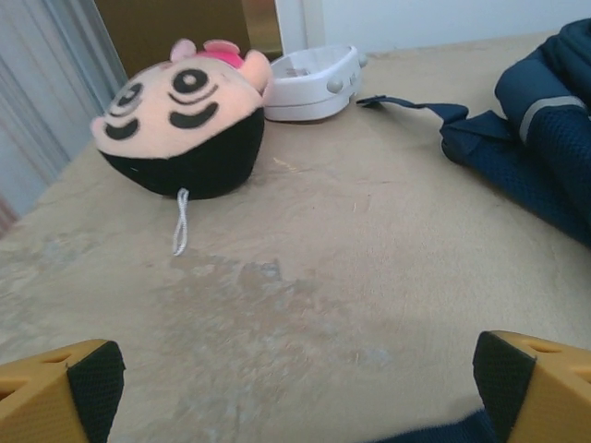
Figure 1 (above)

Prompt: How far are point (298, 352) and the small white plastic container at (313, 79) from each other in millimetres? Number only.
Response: 224

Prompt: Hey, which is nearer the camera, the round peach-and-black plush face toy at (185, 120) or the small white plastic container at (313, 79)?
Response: round peach-and-black plush face toy

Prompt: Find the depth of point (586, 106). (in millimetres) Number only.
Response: 211

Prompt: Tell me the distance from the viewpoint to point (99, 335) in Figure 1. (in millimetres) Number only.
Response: 198

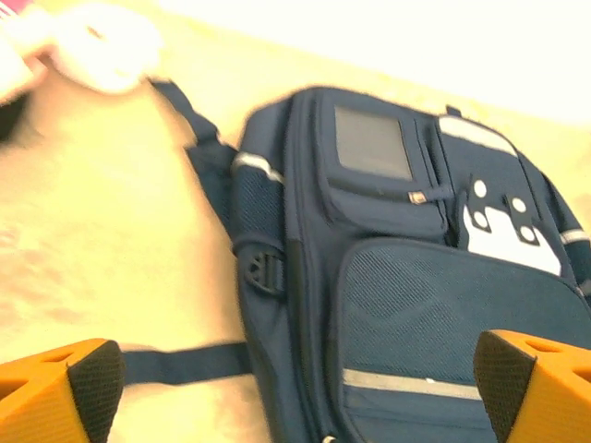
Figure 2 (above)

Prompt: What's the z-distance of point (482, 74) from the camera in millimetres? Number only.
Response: 625

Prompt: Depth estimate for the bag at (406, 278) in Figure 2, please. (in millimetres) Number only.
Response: 269

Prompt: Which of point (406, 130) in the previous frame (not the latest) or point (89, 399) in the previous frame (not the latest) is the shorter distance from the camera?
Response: point (89, 399) in the previous frame (not the latest)

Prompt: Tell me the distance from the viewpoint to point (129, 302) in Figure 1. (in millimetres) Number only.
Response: 212

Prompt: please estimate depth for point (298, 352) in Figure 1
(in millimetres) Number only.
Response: 174

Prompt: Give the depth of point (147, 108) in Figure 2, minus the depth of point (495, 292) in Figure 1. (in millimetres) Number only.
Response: 188

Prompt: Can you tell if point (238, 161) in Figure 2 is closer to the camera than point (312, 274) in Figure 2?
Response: No.

